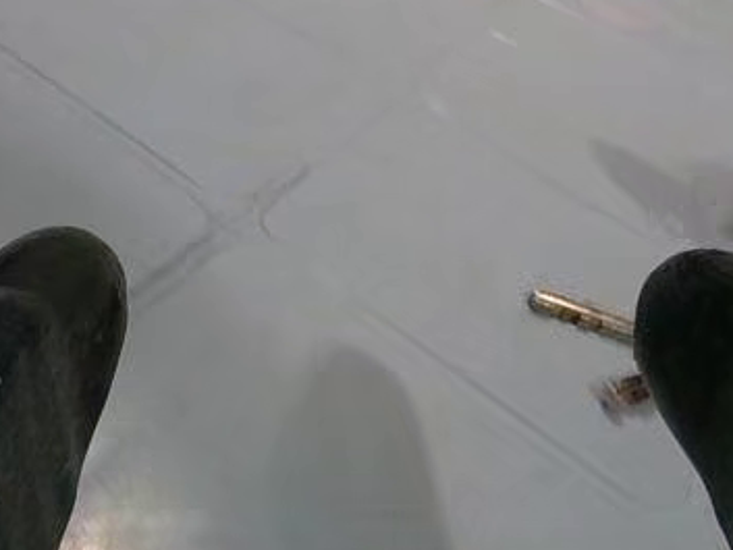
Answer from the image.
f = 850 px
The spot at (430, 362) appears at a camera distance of 17 cm.
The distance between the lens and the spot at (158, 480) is 13 cm.
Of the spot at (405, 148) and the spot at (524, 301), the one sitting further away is the spot at (405, 148).
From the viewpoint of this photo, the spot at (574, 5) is 49 cm away.
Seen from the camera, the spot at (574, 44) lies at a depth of 41 cm.
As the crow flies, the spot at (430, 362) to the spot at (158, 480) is 7 cm.
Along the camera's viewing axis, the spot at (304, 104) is 25 cm out.
